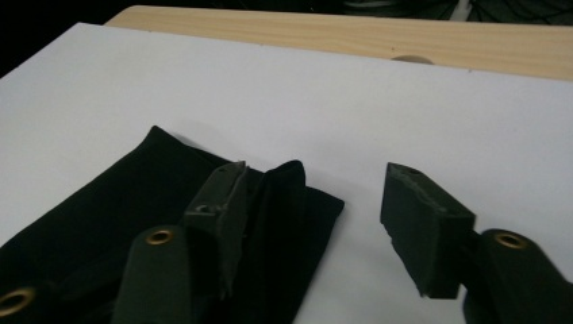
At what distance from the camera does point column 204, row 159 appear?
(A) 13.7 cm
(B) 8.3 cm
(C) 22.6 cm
(C)
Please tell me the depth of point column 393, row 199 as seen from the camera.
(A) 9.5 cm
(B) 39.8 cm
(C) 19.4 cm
(A)
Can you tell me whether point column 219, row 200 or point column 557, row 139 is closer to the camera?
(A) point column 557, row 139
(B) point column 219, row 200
(B)
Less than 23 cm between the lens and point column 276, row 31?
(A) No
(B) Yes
(A)
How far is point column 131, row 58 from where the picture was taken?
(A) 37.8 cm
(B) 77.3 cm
(A)
